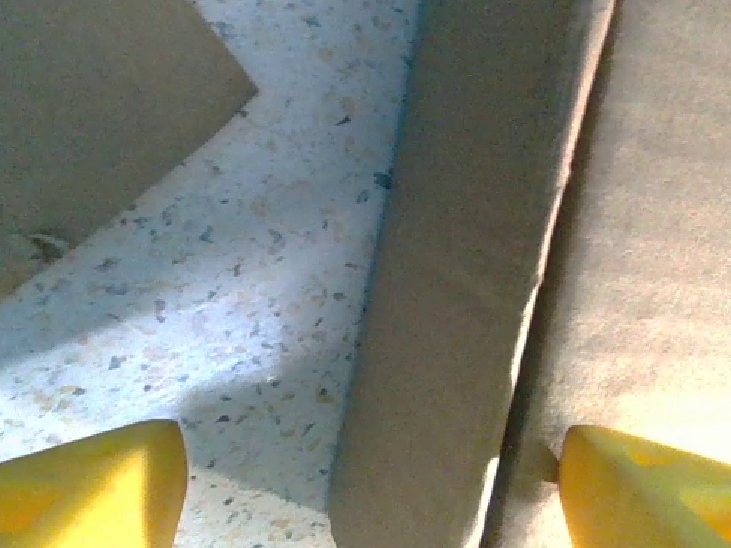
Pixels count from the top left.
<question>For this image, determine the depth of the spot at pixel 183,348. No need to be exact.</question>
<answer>122 mm.</answer>
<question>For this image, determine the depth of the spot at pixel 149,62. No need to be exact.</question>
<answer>102 mm.</answer>
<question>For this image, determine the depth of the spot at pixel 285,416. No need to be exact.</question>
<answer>135 mm.</answer>
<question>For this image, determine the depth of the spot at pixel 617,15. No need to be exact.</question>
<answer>79 mm.</answer>
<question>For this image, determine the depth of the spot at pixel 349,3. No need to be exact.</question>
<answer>113 mm.</answer>
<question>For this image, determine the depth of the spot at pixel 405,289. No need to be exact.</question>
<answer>115 mm.</answer>
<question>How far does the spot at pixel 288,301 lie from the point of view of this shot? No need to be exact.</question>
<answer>127 mm.</answer>
